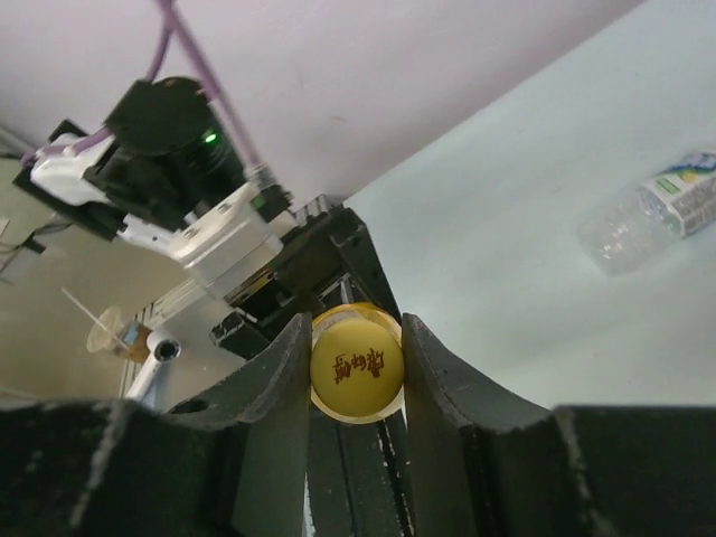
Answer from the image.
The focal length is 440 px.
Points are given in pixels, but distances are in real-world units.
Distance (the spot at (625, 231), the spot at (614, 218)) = 0.023 metres
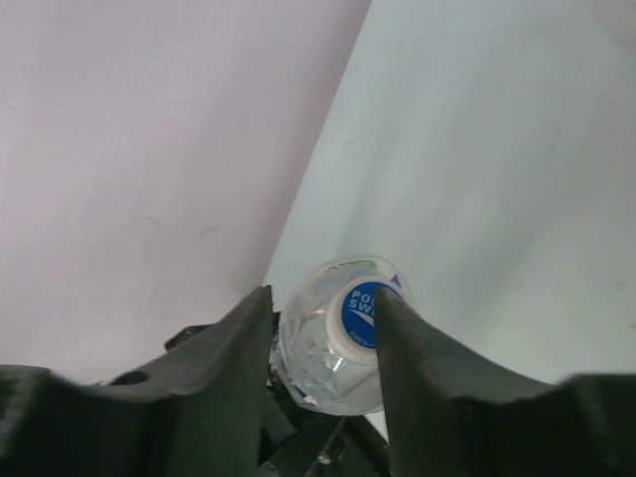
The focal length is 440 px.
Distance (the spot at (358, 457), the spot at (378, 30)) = 0.648 metres
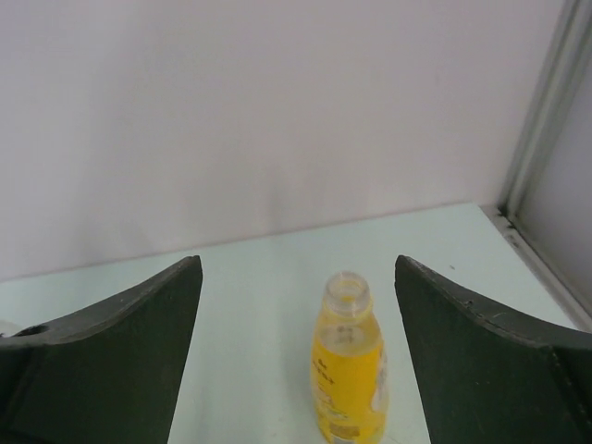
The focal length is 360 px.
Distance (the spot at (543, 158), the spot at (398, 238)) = 0.232 metres
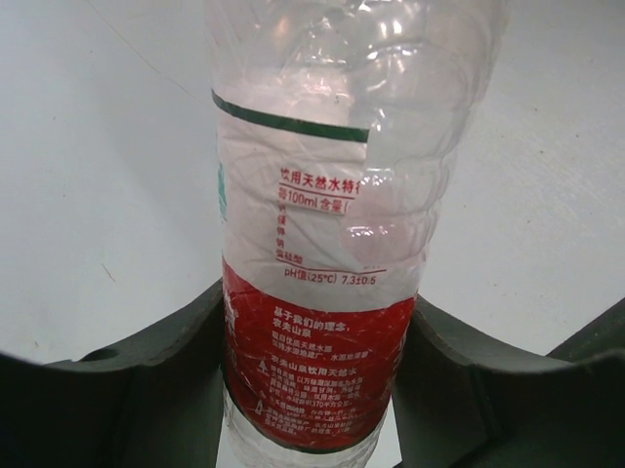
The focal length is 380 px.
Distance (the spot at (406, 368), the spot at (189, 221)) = 0.311 metres
